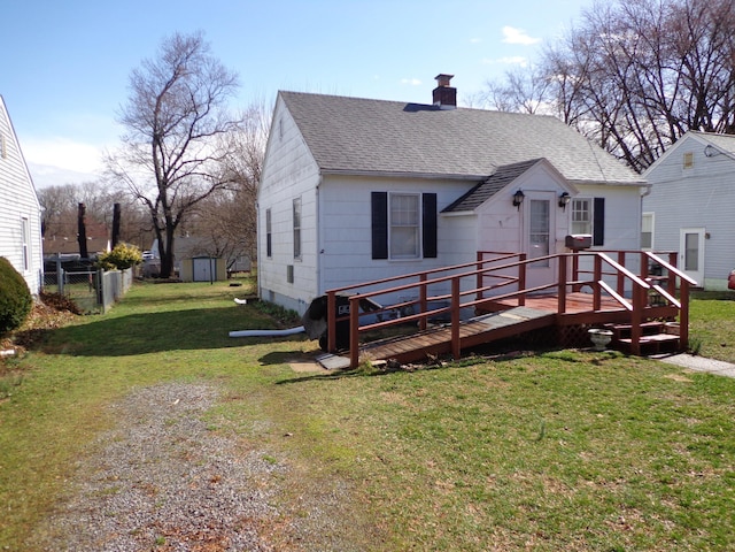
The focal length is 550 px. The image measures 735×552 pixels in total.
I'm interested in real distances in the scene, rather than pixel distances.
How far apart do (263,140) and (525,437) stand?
27152 mm

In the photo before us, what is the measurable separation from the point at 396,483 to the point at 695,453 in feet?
8.25

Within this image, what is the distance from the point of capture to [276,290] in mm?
16047

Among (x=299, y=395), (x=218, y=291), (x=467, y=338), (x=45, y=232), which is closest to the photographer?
(x=299, y=395)

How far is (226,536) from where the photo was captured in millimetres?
3451

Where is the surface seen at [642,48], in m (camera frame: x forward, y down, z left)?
(29.39, -12.15, -14.73)

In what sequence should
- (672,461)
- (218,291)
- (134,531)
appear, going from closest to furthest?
1. (134,531)
2. (672,461)
3. (218,291)

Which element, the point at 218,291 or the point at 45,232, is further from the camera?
the point at 45,232

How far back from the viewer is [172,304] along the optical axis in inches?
721

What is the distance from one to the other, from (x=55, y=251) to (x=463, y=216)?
48.5 meters

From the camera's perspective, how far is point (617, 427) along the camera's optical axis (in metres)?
5.18

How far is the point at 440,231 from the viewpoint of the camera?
40.5ft

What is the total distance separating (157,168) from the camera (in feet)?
110

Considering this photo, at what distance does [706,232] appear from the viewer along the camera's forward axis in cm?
1916

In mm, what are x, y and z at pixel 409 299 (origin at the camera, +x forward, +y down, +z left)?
(12148, 521, -928)

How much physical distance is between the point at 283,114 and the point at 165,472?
1170cm

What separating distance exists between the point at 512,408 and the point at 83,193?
234 ft

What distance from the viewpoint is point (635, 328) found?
825 centimetres

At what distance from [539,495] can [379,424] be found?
1.88m

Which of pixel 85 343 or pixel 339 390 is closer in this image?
pixel 339 390

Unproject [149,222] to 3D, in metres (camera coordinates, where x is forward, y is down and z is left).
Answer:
(44.09, -4.29, 17.48)

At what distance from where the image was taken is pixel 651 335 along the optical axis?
29.4 feet
